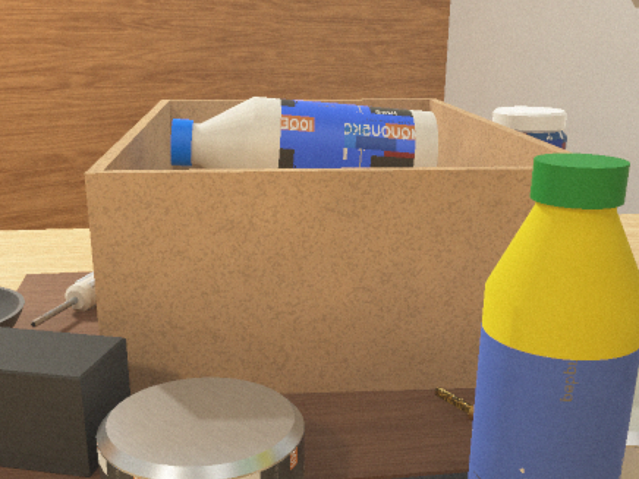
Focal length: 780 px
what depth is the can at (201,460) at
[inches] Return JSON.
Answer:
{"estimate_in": 11.1}
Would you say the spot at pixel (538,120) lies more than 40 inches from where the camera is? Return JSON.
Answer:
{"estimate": false}
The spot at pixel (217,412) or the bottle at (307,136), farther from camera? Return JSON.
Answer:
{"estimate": "bottle at (307,136)"}
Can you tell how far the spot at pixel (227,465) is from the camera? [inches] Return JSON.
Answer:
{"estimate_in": 11.1}
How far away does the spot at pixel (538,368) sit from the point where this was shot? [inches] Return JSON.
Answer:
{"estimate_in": 10.0}
